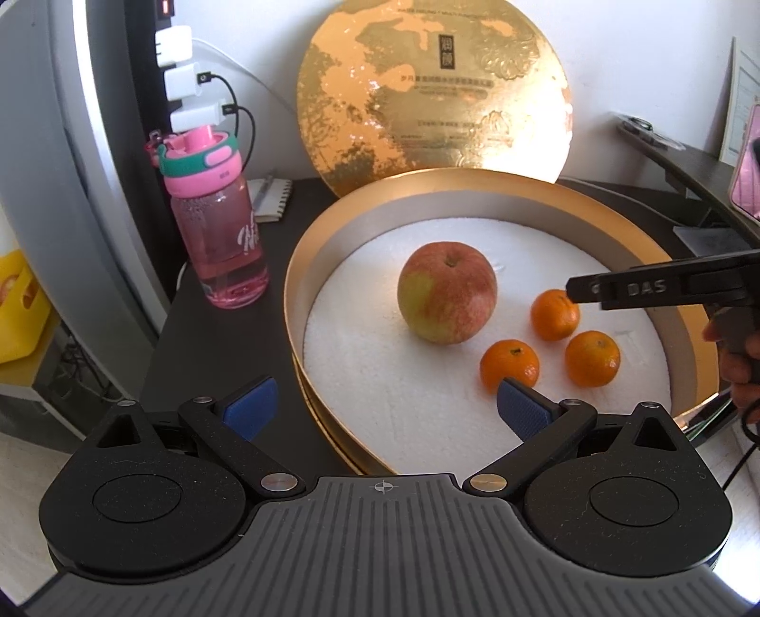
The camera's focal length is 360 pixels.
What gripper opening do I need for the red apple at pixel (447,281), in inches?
Roughly 3.0 in.
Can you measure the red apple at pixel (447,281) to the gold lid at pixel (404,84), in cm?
~26.8 cm
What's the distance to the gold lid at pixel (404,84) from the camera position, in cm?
About 36.6 cm from the camera.
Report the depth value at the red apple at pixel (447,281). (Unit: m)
I'd say 0.247 m.
